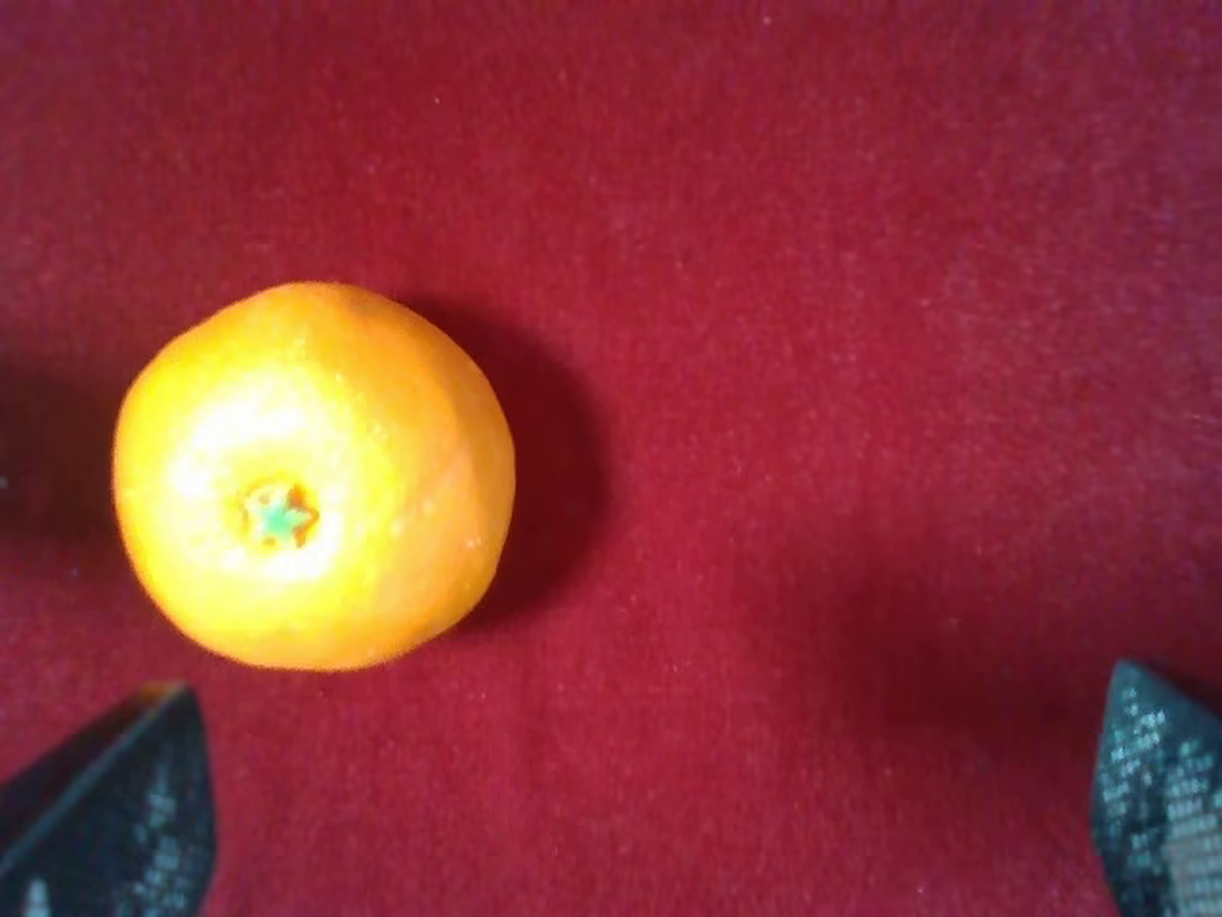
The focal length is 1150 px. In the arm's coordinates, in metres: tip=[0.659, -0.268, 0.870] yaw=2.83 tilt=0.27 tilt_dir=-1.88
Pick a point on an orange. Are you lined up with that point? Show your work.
Orange: pixel (316, 447)
Spot straight below the gripper: (626, 520)
Error right in the picture ~ -0.055 m
Error up in the picture ~ 0.023 m
Picture right, in the arm's axes = (cos(yaw), sin(yaw)) = (cos(2.83), sin(2.83)) = (-0.952, 0.307)
Picture up, in the arm's axes = (-sin(yaw), cos(yaw)) = (-0.307, -0.952)
Move = error right * picture right + error up * picture up = -0.055 * (-0.952, 0.307) + 0.023 * (-0.307, -0.952) = (0.045, -0.039) m
Target = tip + move = (0.659, -0.268) + (0.045, -0.039) = (0.704, -0.307) m
Length of the move = sqrt(0.045**2 + (-0.039)**2) = 0.060 m
Lined up (within 0.02 m)? 0.060 >= 0.02, so no
